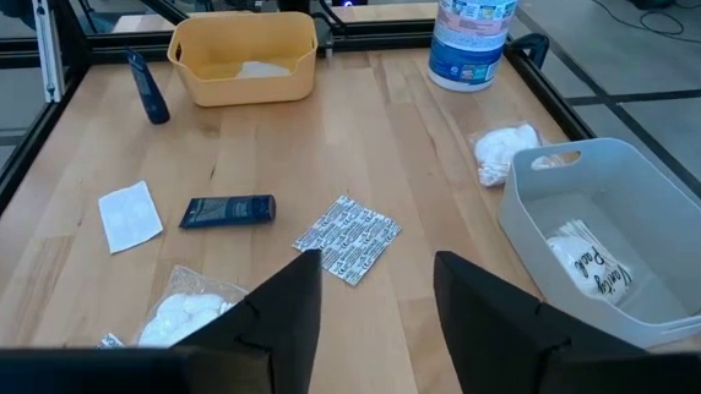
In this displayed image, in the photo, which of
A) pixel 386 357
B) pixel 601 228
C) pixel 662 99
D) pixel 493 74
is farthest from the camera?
pixel 662 99

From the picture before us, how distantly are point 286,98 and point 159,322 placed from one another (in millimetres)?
359

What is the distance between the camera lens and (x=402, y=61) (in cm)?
68.3

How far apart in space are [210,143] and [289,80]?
0.463 feet

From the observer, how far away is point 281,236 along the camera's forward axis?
428 mm

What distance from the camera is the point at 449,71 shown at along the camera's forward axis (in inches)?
23.85

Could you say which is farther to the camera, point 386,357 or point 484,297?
point 386,357

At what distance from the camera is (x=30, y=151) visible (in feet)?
1.672

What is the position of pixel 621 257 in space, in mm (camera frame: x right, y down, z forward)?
(282, 63, 413)

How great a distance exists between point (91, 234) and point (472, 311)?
0.459m

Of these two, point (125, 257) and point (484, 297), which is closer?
point (484, 297)

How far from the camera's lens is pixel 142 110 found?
0.575 metres

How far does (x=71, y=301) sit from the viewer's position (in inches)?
14.57

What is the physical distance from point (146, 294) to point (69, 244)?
0.117 m

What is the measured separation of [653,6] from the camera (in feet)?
9.824

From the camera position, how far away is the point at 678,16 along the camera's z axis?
9.500ft

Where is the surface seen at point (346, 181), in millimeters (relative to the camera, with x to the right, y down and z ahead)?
(-5, -19, 487)
